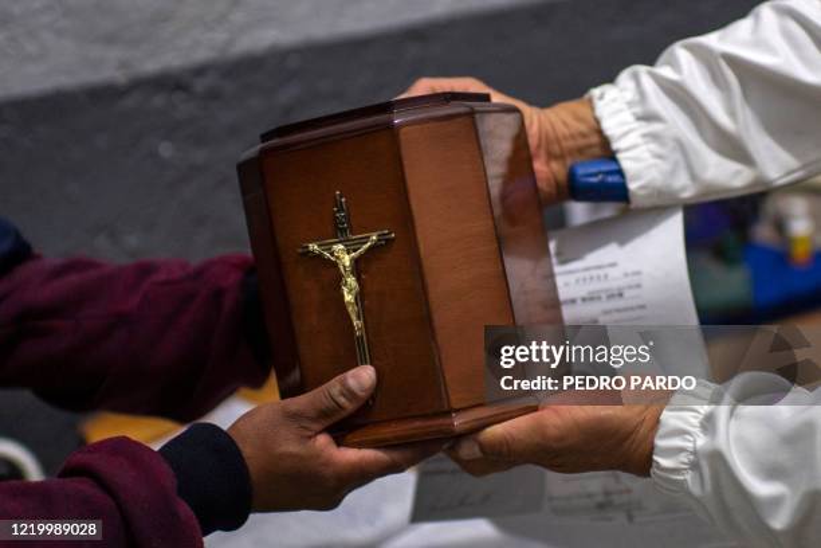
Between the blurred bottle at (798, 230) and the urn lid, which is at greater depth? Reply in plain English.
From the camera's viewpoint, the farther of the blurred bottle at (798, 230) and the urn lid is the blurred bottle.
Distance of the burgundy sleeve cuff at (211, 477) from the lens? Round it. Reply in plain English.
The burgundy sleeve cuff at (211, 477) lies at roughly 37 inches from the camera.
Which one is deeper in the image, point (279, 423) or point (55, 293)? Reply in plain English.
When point (55, 293) and point (279, 423) are compared by camera distance, the farther is point (55, 293).
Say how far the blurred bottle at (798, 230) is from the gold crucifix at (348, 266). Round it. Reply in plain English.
The estimated distance from the gold crucifix at (348, 266) to the blurred bottle at (798, 230) is 30 inches.
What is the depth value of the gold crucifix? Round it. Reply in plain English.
The gold crucifix appears at a camera distance of 35 inches.
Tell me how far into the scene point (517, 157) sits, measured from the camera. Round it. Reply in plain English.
Along the camera's viewing axis, point (517, 157) is 38 inches out.
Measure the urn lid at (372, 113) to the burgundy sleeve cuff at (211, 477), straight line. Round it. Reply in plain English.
A straight line from the urn lid at (372, 113) to the burgundy sleeve cuff at (211, 477) would be 11 inches long.
